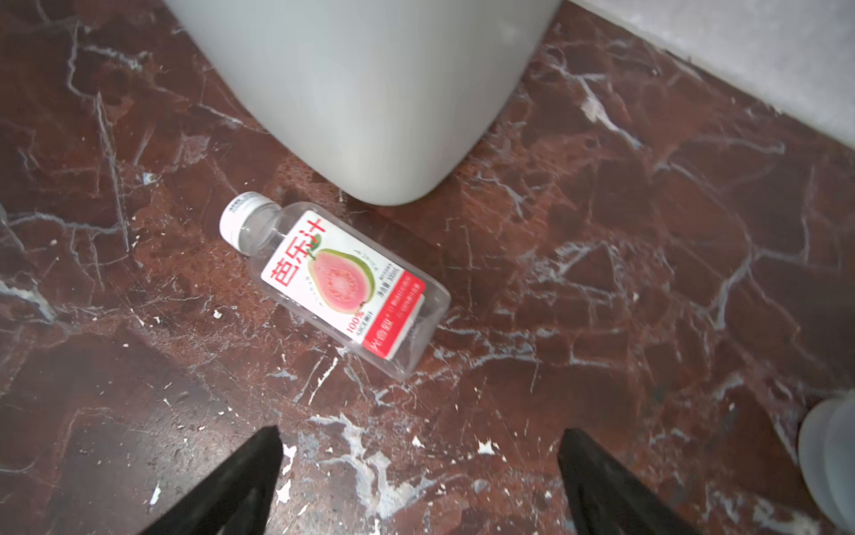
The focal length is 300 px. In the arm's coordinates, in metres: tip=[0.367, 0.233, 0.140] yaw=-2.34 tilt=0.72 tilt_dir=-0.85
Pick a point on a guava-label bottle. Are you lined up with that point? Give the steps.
Guava-label bottle: pixel (319, 266)
Going straight down, the gripper lands at: (400, 391)
Error right in the picture ≈ -0.054 m
Error up in the picture ≈ 0.074 m
Picture right, in the arm's axes = (cos(yaw), sin(yaw)) = (cos(-2.34), sin(-2.34)) = (-0.696, -0.718)
Picture up, in the arm's axes = (-sin(yaw), cos(yaw)) = (0.718, -0.696)
Move = error right × picture right + error up × picture up = -0.054 × (-0.696, -0.718) + 0.074 × (0.718, -0.696) = (0.091, -0.013) m
New position = tip + move = (0.367, 0.233) + (0.091, -0.013) = (0.458, 0.220) m
Distance to move = √(0.091² + (-0.013)²) = 0.092 m
Lined up (within 0.02 m)? 0.092 ≥ 0.02, so no
